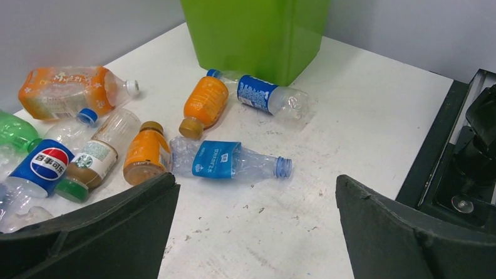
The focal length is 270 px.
If the gripper moved sideways into the orange bottle at [205, 104], which side of the gripper, right or left, would lead into the contact, as the camera sees it?
left
Which way, right or left, would I slide the gripper in a photo edit to move it away from the orange bottle at [205, 104]?
right
If the gripper closed right now aiming at the blue label at [213, 160], on which side of the gripper, from the camera's view, would the blue label at [213, 160] be left behind, right or left?
left
